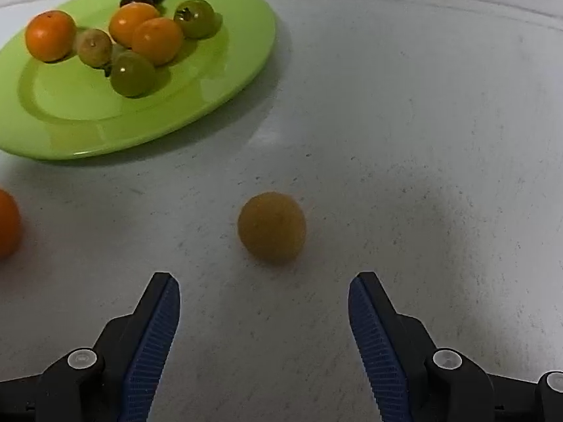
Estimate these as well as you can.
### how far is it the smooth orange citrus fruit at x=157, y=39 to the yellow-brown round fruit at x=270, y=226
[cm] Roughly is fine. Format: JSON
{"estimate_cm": 15}

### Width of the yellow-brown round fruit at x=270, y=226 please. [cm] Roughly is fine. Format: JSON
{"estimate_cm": 3}

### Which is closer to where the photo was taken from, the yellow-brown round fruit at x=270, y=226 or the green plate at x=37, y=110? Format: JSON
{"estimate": "yellow-brown round fruit"}

